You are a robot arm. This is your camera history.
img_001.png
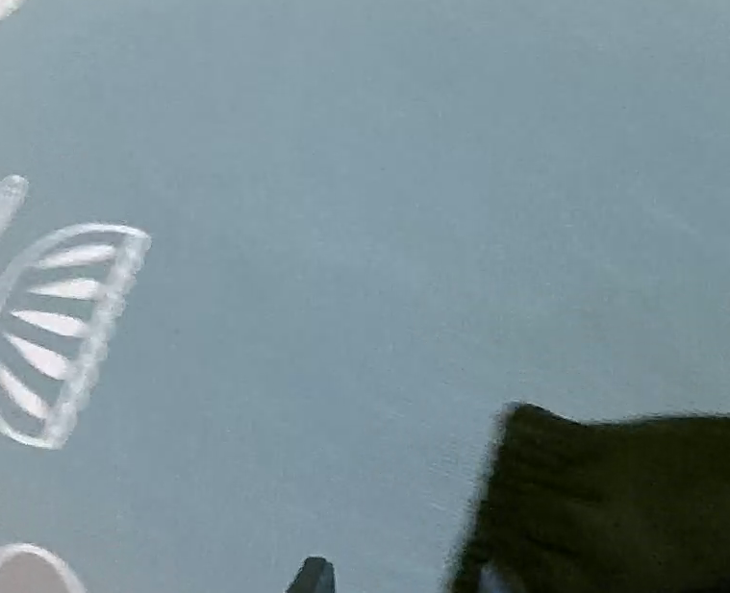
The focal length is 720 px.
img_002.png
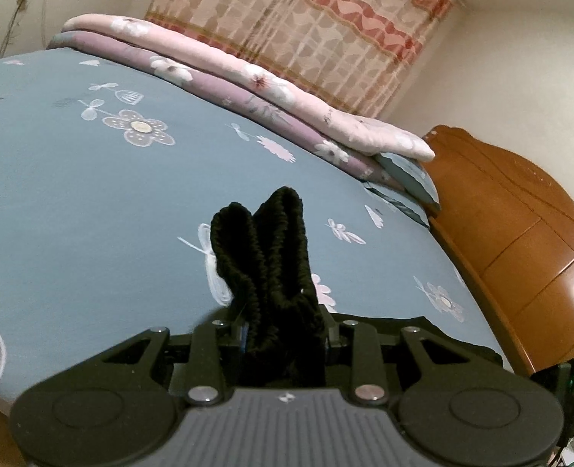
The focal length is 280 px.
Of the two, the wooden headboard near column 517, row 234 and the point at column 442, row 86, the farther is the point at column 442, row 86.
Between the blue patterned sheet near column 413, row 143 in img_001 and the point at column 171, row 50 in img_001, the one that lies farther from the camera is the point at column 171, row 50 in img_001.
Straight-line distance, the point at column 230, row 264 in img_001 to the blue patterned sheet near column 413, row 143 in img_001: 8.1 centimetres.
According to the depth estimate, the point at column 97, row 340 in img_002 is 20.1 centimetres from the camera.
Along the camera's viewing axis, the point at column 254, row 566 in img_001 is 19.0 centimetres out.
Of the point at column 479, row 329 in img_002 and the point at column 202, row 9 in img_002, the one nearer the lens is the point at column 479, row 329 in img_002.
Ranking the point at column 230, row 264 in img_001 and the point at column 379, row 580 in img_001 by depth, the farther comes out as the point at column 230, row 264 in img_001.
